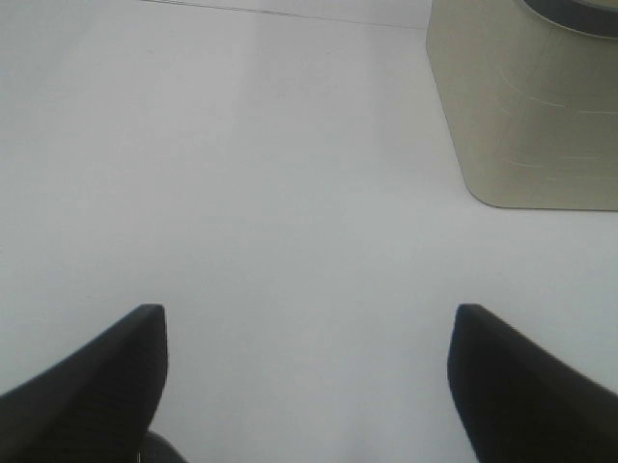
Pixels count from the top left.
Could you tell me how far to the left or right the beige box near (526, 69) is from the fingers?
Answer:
right by 167 millimeters
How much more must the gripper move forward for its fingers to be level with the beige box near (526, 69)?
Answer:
270 millimeters
